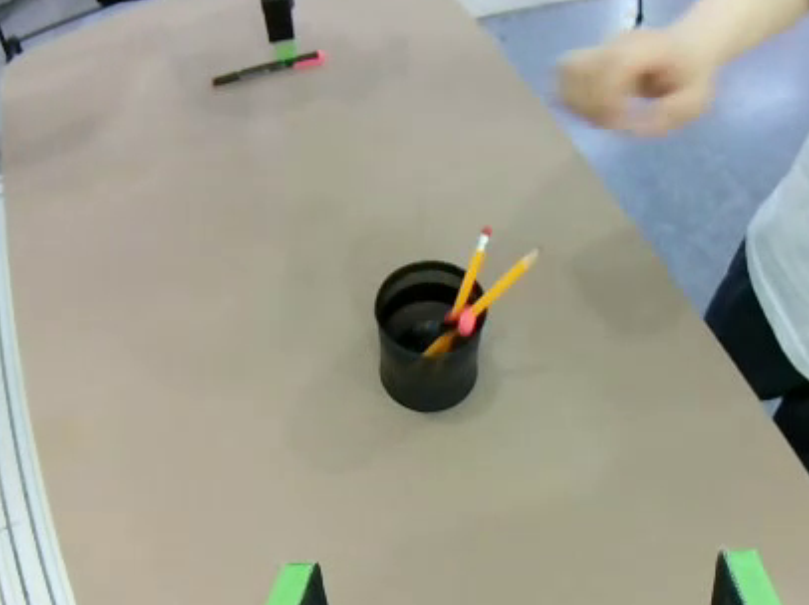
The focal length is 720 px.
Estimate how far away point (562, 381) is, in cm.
61.6
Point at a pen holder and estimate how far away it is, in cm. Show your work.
Pixel: (417, 297)
Opposite edges: (430, 261), (430, 410)
Apparent size = 410 - 261 = 149 px
True size ~ 12.0 cm
Depth = focal length * true size / apparent size = 720 * 12.0 / 149 = 58.0 cm
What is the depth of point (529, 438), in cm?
58.9
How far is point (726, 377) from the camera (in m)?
0.633
